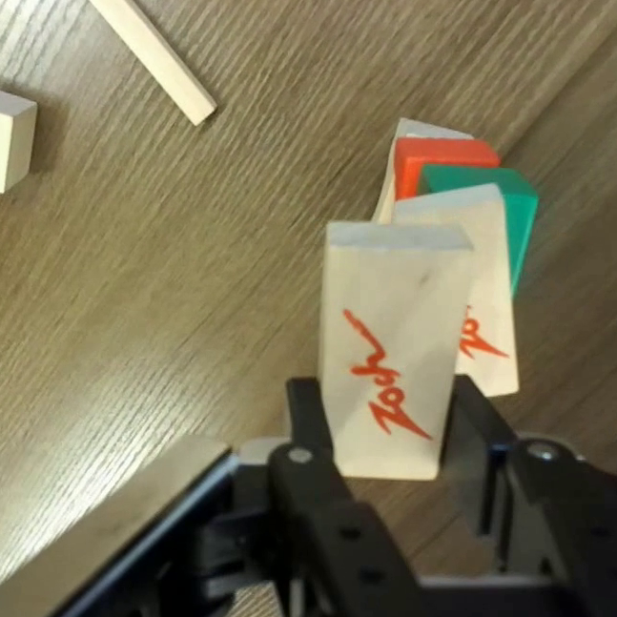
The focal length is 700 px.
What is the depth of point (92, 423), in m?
0.35
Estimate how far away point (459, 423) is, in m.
0.16
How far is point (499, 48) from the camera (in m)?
0.26
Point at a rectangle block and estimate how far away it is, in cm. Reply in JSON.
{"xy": [398, 314], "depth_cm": 15.1}
